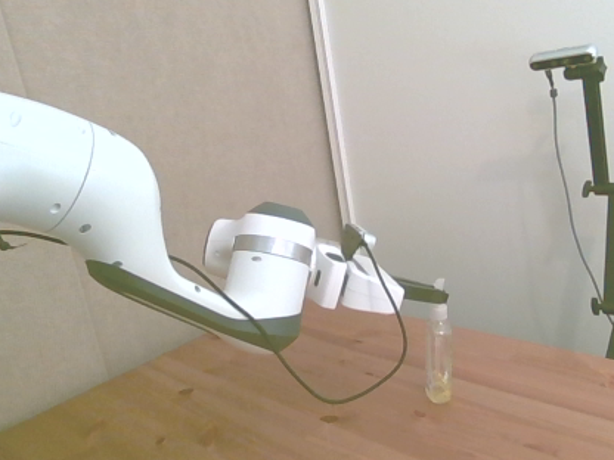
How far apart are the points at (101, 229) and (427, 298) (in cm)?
47.6
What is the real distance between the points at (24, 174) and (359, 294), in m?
0.40
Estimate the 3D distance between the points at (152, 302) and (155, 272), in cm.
3.7
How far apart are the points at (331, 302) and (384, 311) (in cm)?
6.9
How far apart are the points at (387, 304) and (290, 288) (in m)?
0.14
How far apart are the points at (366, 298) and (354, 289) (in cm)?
1.9
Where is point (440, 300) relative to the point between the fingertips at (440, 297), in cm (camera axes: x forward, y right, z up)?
-0.9, -0.1, -0.3
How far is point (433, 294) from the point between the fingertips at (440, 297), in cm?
2.1
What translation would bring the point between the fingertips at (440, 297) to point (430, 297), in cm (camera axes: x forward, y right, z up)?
-1.7, -1.7, 0.2
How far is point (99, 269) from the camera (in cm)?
54.4
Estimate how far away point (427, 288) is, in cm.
85.1
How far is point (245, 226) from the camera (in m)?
0.69
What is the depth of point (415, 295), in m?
0.85
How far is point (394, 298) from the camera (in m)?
0.75
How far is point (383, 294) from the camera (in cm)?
74.6
